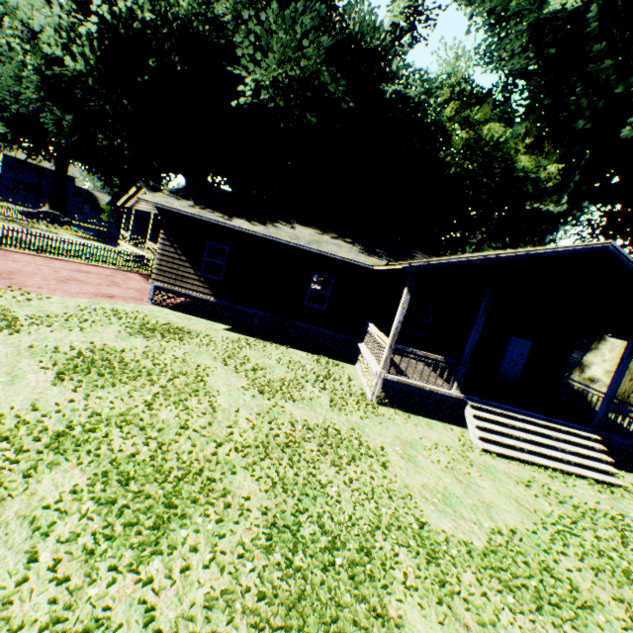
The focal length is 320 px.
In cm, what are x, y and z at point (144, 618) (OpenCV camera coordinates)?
(-165, 290, 304)

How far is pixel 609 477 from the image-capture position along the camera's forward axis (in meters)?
9.38

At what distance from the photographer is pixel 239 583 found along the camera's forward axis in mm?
3564

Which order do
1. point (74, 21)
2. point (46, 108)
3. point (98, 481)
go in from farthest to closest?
1. point (46, 108)
2. point (74, 21)
3. point (98, 481)

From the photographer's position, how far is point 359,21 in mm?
17719

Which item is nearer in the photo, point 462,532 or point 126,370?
point 462,532

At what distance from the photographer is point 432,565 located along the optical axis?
15.1ft

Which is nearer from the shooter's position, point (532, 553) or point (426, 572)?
point (426, 572)

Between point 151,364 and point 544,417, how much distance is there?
12251 mm

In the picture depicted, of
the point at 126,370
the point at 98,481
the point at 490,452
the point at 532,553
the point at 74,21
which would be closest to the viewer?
the point at 98,481

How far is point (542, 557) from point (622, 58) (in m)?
24.2

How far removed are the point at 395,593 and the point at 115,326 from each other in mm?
10632

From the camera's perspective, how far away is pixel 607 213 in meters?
28.4

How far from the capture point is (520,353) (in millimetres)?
15367

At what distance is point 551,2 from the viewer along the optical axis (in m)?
17.1

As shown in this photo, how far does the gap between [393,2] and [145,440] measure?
25141 millimetres

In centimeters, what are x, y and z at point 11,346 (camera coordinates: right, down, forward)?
(-709, 70, 736)

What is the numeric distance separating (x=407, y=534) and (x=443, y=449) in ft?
13.1

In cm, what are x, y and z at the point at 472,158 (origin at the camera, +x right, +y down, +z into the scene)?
(1146, -1160, 2328)

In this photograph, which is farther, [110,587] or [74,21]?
[74,21]

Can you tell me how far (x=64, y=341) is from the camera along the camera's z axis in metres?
8.40

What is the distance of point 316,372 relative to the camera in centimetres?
1191

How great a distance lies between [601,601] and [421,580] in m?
3.07
